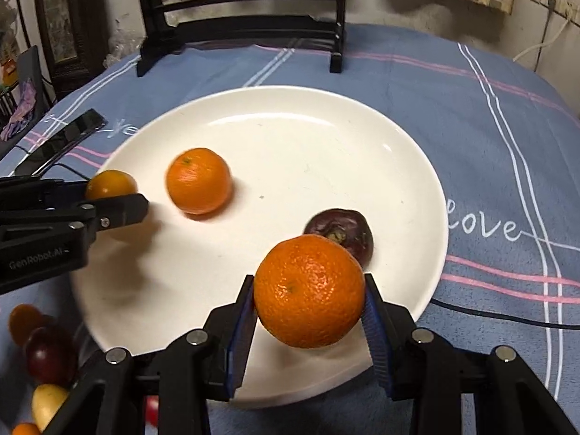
If one person said the smaller orange at (x=108, y=184) is left of the large orange at (x=308, y=287) and another said the large orange at (x=308, y=287) is left of the smaller orange at (x=108, y=184), which claim would be right, the first claim or the second claim?
the first claim
If this photo were printed on thin paper and viewed through the back against a light, would the smaller orange at (x=108, y=184) appear to the left or right of the dark purple fruit at (x=341, y=226)?
right
Viewing this photo on a small screen that starts at the top and scrolls down, which of the smaller orange at (x=108, y=184) or the large orange at (x=308, y=287) comes into view last?
the large orange
